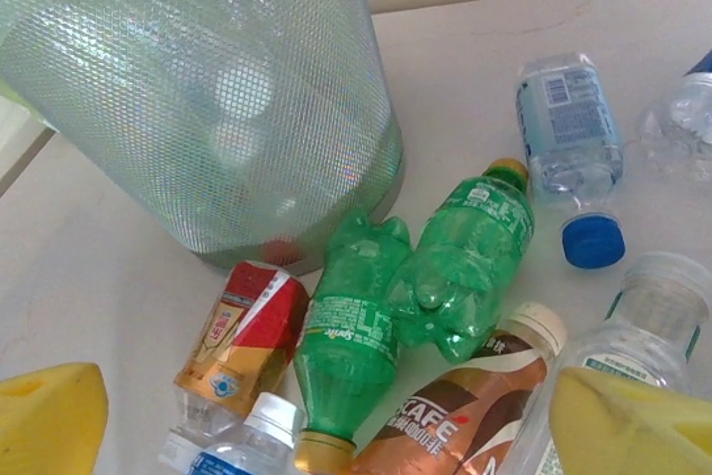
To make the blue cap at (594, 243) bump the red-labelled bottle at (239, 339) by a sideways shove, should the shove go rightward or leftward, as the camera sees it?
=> leftward
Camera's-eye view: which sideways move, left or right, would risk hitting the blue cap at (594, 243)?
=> right
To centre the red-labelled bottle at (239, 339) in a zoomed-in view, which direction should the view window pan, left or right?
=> left
